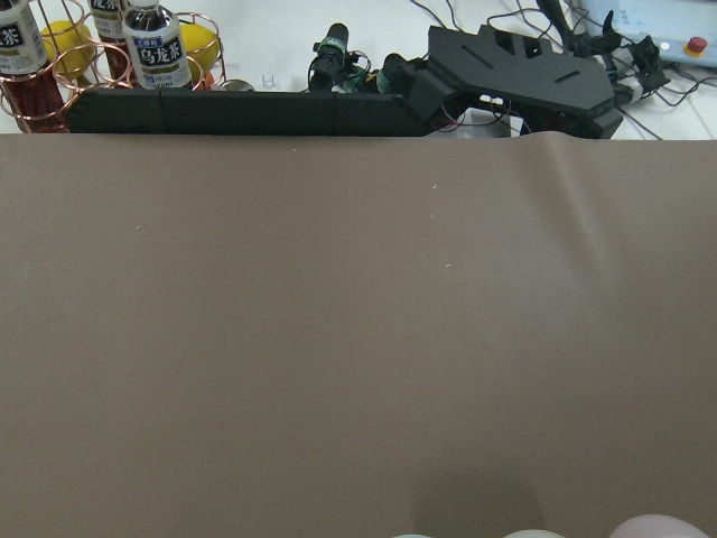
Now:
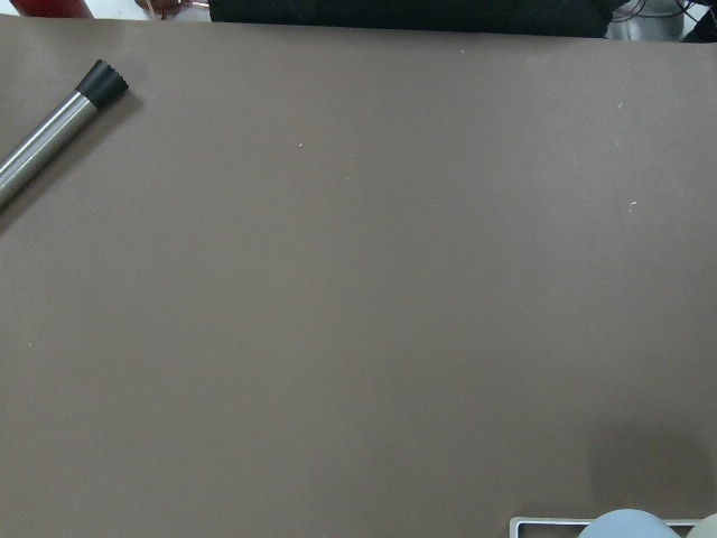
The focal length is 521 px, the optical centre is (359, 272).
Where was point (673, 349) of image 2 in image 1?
[493, 394]
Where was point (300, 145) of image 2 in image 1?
[137, 228]
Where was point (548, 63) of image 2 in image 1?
[370, 156]
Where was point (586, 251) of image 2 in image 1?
[405, 308]
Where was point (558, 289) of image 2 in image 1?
[379, 344]
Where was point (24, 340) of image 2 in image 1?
out of view
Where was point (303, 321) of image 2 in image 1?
[119, 386]
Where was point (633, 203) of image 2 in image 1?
[448, 265]
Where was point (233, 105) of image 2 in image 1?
[78, 198]
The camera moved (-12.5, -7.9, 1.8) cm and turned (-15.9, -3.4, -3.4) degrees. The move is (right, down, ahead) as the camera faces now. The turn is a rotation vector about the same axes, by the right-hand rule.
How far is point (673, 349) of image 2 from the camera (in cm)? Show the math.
In image 1: (493, 394)
Lens distortion: small
With the camera's turn undone = (493, 394) rotated by (15.9, 3.4, 3.4) degrees = (519, 257)
Shift in x = 519 - 673 = -154 px
Pixels from centre = 519 - 359 = 160 px
Depth = (focal length * move right - pixels from centre * move ahead) / shift = (521 * (-12.5) - 160 * 1.8) / (-154) = (-6512.5 - 288) / (-154) = -6800.5 / (-154) = 44.2 cm
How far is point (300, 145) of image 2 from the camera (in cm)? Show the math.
In image 1: (137, 228)
Lens distortion: small
With the camera's turn undone = (137, 228) rotated by (15.9, 3.4, 3.4) degrees = (167, 65)
Shift in x = 167 - 300 = -133 px
Pixels from centre = 167 - 359 = -192 px
Depth = (focal length * move right - pixels from centre * move ahead) / shift = (521 * (-12.5) - (-192) * 1.8) / (-133) = (-6512.5 - (-345.6)) / (-133) = -6166.9 / (-133) = 46.4 cm
